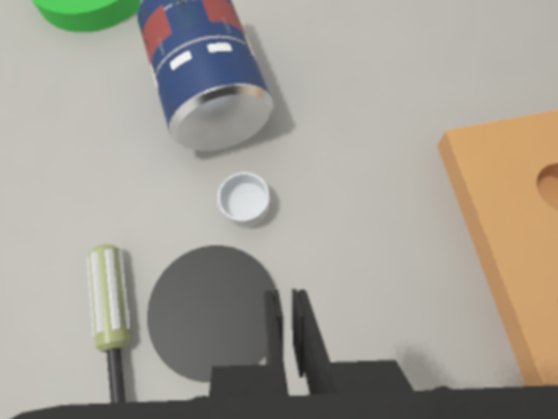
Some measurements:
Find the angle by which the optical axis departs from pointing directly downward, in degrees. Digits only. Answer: 20
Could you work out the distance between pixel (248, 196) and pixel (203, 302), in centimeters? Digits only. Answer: 8
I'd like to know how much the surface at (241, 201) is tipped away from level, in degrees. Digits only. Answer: 0
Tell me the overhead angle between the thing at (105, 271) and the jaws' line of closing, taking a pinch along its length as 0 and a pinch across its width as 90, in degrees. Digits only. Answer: 79
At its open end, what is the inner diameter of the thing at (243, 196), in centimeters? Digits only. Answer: 3
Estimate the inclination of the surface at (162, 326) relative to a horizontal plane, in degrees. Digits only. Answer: 0
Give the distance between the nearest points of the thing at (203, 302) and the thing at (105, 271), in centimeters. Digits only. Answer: 1
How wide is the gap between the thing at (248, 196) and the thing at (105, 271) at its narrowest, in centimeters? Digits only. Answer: 7
